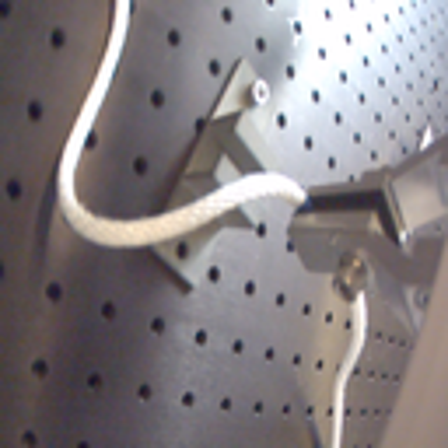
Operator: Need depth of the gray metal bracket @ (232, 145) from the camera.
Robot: 164 millimetres
